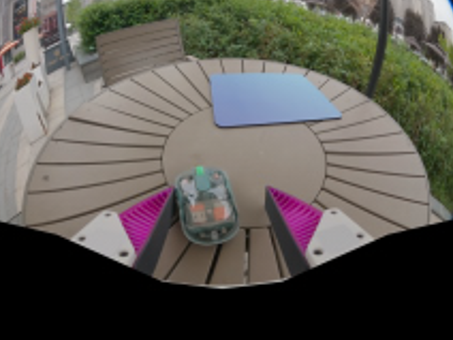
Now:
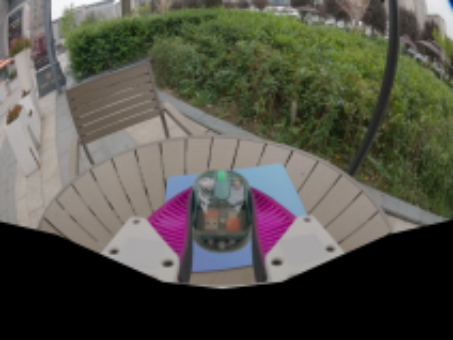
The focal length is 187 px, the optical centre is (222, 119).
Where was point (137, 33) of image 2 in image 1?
[151, 11]
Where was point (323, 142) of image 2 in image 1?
hidden
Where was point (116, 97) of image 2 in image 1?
[144, 45]
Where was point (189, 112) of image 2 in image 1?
hidden
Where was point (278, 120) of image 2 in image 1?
hidden
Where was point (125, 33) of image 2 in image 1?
[138, 10]
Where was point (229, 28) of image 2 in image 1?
[241, 9]
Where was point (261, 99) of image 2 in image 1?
hidden
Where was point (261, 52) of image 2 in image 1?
[272, 28]
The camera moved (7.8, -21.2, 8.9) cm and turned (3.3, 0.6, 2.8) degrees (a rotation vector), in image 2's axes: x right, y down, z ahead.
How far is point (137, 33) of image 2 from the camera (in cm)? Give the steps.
In image 1: (151, 11)
Lens distortion: too large to triangulate
Depth: about 281.7 cm
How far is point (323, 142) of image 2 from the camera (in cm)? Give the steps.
In image 1: hidden, so can't triangulate
Depth: about 136.9 cm
